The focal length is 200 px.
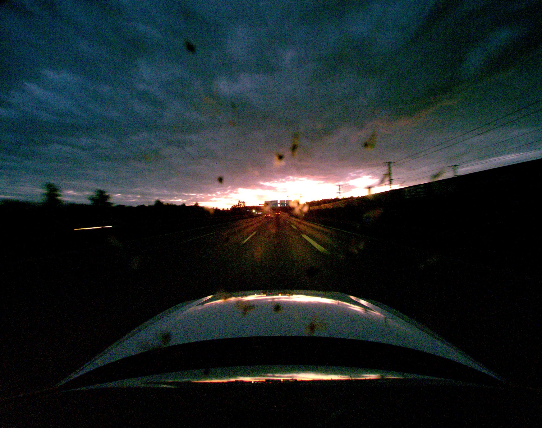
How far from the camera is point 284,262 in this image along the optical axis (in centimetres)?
617

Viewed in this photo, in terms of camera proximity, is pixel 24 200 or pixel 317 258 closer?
pixel 317 258

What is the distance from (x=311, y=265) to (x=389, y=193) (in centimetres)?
3879

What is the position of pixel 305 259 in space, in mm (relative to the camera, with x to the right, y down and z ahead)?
(1002, 1498, 6582)

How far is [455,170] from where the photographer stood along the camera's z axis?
61568mm

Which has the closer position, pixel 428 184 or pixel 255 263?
pixel 255 263

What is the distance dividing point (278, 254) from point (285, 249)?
1.17 meters

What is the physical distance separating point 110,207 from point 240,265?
52.6 m

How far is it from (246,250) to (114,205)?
194 feet

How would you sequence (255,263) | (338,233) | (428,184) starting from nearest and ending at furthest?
(255,263), (338,233), (428,184)

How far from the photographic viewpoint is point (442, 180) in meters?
26.0

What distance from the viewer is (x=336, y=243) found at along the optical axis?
9.87m

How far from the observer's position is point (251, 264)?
6.08m

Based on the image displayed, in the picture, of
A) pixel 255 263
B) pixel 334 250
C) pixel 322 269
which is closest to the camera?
pixel 322 269

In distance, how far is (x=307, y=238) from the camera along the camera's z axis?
12045 mm

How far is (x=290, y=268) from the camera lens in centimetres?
558

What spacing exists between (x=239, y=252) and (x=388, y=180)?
187 ft

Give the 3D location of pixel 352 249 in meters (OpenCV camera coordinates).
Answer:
(3.12, 1.46, 8.12)

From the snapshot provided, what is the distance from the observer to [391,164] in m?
53.6

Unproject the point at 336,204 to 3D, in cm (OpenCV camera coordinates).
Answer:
(2213, -290, 7212)

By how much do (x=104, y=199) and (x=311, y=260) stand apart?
2159 inches

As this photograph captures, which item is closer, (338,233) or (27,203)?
(338,233)

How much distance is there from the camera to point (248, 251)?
321 inches
